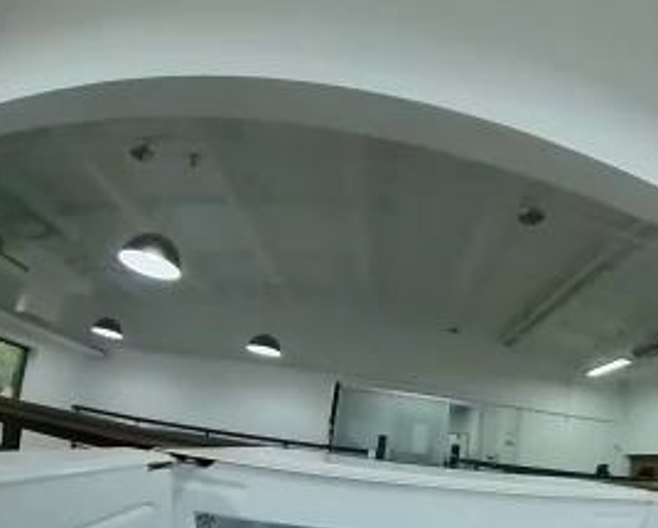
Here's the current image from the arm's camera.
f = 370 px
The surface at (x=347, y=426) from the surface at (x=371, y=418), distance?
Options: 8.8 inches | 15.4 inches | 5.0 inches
15.4 inches
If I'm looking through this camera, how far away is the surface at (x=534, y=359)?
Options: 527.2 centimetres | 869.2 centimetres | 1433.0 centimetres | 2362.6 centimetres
527.2 centimetres
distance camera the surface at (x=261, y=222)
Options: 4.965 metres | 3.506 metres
4.965 metres
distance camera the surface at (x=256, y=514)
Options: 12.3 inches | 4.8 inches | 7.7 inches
7.7 inches
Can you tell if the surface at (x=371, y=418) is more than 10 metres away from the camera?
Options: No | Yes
No
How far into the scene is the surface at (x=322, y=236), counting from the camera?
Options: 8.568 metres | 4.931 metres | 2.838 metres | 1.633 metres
4.931 metres
